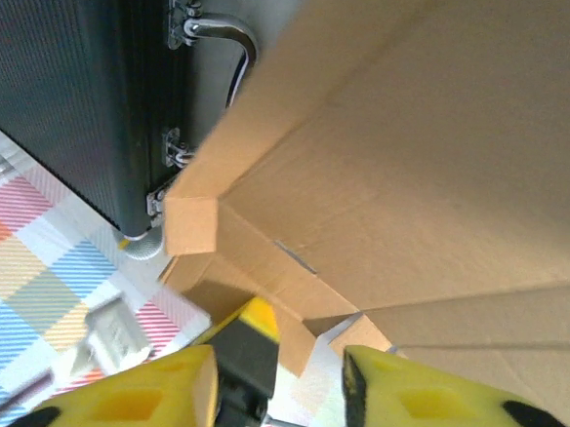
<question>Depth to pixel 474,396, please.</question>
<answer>6.6 cm</answer>
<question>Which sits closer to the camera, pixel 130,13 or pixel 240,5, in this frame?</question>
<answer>pixel 130,13</answer>
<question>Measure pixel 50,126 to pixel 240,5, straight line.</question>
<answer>15.7 cm</answer>
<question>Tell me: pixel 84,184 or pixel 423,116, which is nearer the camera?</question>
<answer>pixel 423,116</answer>
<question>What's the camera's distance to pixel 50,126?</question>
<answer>25.2 cm</answer>
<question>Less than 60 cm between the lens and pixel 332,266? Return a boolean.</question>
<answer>true</answer>
